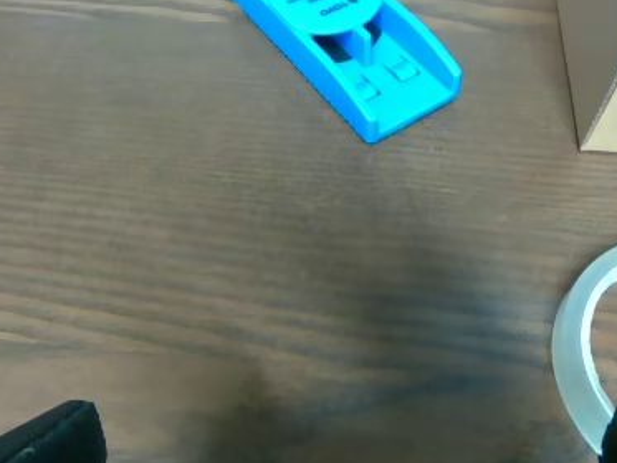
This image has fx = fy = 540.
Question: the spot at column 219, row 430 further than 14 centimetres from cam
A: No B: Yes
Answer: B

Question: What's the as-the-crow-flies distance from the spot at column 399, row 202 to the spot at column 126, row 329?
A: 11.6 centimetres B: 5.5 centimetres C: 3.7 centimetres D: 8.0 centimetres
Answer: A

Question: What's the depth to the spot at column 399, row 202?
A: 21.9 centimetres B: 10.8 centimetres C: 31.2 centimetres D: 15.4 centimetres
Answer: A

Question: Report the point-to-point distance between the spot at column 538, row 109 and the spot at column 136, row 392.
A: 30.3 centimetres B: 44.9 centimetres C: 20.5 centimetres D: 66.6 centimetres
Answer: C

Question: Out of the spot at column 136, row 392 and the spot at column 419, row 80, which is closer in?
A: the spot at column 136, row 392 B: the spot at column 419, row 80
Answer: A

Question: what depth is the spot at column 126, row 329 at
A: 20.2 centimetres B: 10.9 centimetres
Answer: A

